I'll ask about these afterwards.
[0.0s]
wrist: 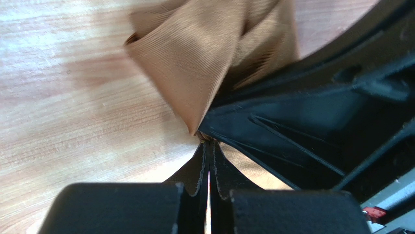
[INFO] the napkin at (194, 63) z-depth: 10.6cm
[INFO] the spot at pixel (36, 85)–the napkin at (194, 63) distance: 7.3cm
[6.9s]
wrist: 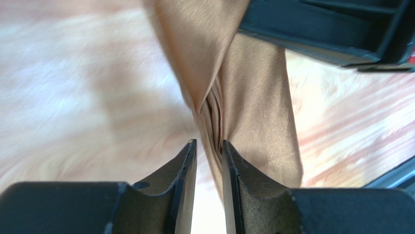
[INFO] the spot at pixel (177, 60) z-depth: 13.7cm
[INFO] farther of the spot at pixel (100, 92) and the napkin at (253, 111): the napkin at (253, 111)
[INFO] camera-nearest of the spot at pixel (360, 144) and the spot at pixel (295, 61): the spot at pixel (295, 61)
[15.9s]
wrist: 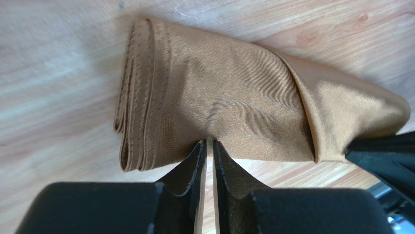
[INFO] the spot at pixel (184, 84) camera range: 12.3cm
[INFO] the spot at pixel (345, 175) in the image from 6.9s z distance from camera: 28.0cm
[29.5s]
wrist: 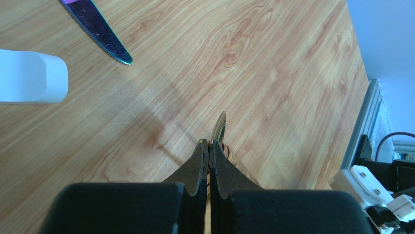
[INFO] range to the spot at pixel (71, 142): 15.1cm
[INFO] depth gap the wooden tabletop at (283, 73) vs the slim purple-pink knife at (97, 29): 16.0cm
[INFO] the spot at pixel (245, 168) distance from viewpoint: 26.6cm
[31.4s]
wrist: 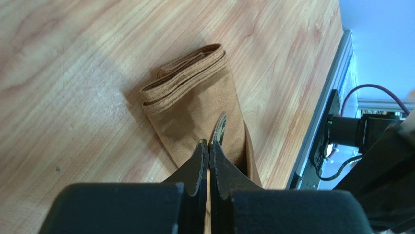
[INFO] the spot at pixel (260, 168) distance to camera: 29.4cm
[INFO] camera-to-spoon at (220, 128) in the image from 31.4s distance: 20.1cm
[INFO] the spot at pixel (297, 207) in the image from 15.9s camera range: 3.1cm
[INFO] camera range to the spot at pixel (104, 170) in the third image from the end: 13.7cm
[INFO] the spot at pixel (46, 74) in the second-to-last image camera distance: 11.9cm
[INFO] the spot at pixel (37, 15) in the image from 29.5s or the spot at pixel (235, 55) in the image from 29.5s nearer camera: the spot at pixel (37, 15) in the image from 29.5s
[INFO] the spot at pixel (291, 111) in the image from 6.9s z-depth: 19.4cm
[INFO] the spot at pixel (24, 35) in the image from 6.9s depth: 10.1cm
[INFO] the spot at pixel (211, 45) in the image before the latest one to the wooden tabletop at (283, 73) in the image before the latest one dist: 14.0cm
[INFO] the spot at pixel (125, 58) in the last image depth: 14.2cm
